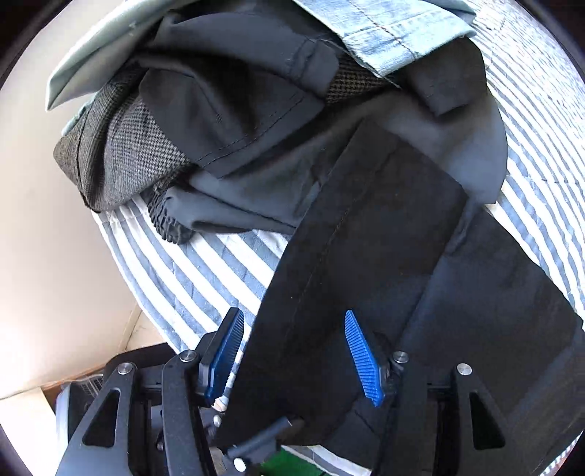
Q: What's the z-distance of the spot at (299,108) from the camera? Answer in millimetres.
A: 88 millimetres.
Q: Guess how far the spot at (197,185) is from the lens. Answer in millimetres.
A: 122 millimetres.
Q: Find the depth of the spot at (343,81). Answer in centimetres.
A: 7.8 centimetres.
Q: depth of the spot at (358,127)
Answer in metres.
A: 0.097 metres.
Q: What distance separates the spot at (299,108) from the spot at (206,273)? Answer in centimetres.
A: 13.5 centimetres.
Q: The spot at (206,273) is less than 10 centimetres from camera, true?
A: Nope.
